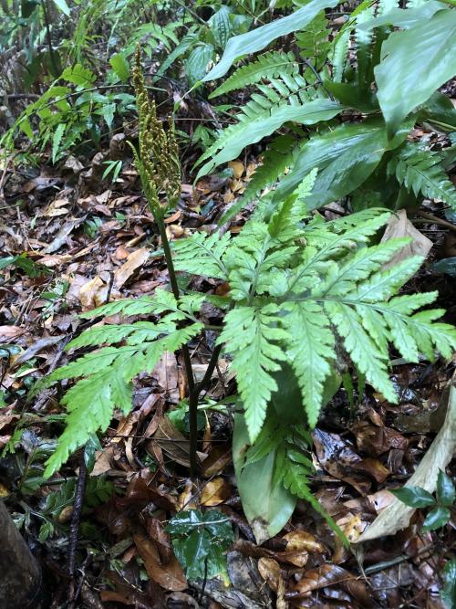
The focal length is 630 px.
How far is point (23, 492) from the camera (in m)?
0.69
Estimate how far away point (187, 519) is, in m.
0.63
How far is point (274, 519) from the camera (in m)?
0.62
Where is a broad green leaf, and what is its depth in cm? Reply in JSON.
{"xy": [271, 127], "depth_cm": 74.0}
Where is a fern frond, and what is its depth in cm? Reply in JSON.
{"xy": [107, 387], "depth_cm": 53.1}
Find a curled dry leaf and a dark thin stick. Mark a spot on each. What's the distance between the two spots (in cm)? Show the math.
Curled dry leaf: pixel (318, 580), depth ≈ 61.3 cm
Dark thin stick: pixel (77, 519), depth ≈ 63.9 cm
Offset in the image plane ≈ 24.6 cm
Depth offset = 63.9 − 61.3 = 2.6 cm
Straight-line distance = √(offset in the image plane² + depth offset²) = √(24.6² + 2.6²) = 24.7 cm
